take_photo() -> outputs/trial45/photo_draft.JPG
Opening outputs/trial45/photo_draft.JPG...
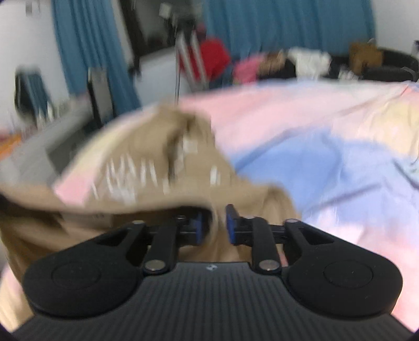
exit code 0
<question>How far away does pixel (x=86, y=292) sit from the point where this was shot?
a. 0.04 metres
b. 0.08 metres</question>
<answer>a.</answer>
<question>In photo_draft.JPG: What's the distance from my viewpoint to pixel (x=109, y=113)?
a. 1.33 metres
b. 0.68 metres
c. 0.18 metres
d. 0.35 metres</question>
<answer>a.</answer>
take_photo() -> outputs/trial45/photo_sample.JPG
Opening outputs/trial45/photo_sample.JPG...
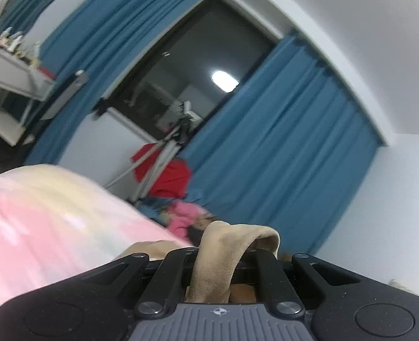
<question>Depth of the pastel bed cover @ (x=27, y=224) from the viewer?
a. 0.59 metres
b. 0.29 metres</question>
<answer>b.</answer>
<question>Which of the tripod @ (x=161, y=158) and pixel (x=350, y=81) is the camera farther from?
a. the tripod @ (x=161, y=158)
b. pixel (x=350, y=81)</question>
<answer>b.</answer>
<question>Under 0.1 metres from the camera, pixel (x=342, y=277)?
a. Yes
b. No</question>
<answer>a.</answer>
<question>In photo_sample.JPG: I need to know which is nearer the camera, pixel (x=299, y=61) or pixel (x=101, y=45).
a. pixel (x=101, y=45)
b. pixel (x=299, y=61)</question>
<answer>a.</answer>
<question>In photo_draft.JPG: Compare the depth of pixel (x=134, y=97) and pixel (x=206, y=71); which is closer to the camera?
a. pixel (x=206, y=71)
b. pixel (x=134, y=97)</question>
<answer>a.</answer>
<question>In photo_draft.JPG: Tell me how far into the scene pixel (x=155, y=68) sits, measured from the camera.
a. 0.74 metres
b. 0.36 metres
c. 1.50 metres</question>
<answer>c.</answer>
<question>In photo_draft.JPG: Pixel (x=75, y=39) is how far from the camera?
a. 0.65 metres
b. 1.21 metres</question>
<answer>b.</answer>
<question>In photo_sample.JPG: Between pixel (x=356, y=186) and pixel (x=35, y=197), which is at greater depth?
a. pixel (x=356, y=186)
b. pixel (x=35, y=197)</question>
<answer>a.</answer>
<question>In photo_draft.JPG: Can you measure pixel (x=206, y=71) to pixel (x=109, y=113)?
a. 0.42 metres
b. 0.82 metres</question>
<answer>b.</answer>
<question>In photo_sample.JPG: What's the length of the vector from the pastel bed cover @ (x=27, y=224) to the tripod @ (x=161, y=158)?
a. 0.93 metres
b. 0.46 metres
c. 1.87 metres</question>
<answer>a.</answer>
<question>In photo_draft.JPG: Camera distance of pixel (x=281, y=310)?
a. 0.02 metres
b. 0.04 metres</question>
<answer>b.</answer>
